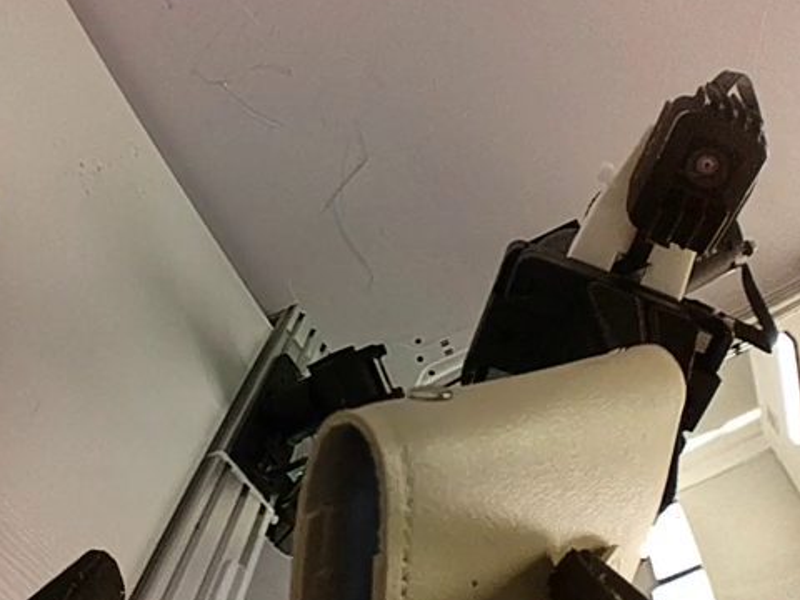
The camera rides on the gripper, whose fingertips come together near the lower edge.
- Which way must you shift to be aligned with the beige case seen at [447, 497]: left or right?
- right
